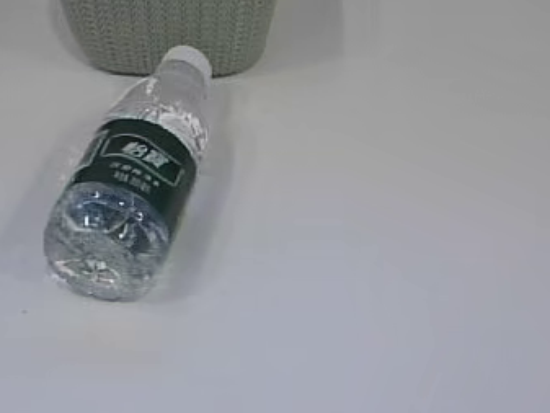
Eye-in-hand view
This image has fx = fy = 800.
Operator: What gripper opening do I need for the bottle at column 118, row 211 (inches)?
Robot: Approx. 2.2 inches
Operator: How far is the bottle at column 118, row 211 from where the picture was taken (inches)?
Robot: Approx. 15.6 inches
